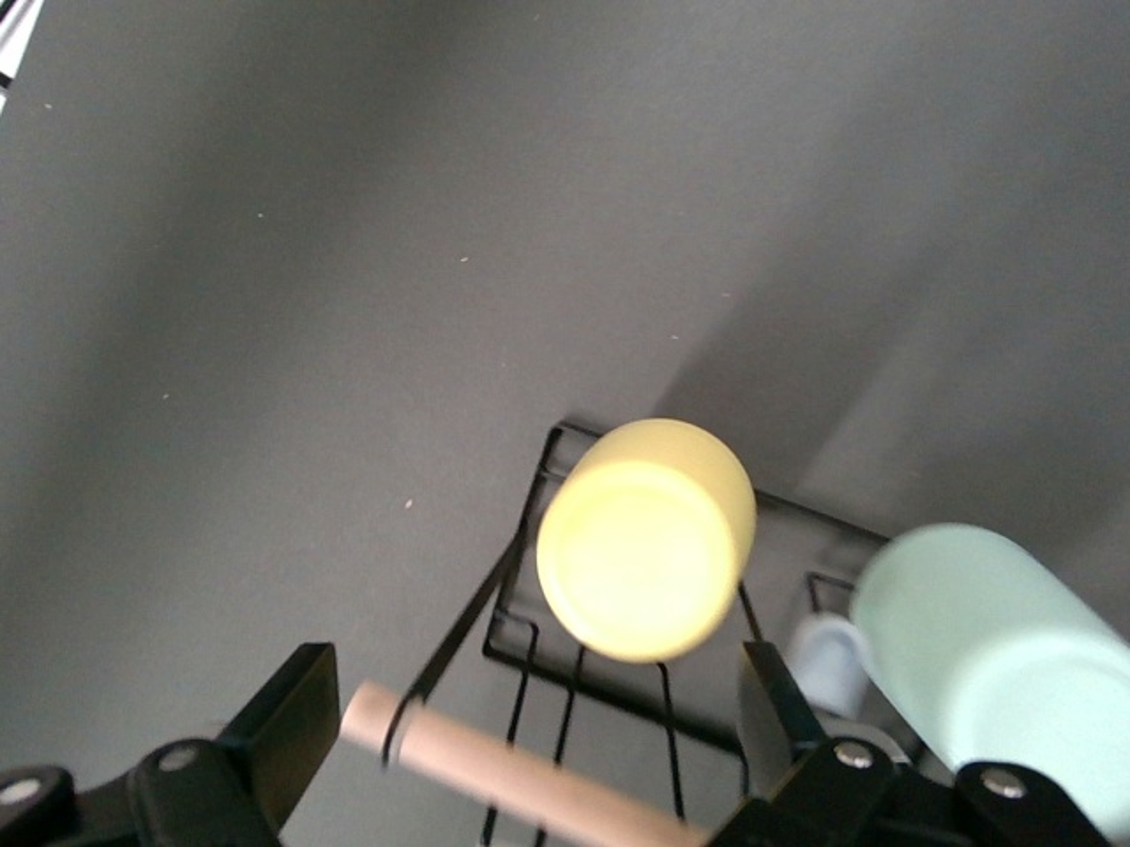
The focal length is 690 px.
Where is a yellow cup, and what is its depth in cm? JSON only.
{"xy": [645, 539], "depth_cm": 18.1}
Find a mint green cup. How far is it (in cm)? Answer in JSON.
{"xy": [998, 662], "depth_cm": 18.0}
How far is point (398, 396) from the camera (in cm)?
35.0
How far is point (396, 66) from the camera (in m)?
0.327
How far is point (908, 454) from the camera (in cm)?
32.1
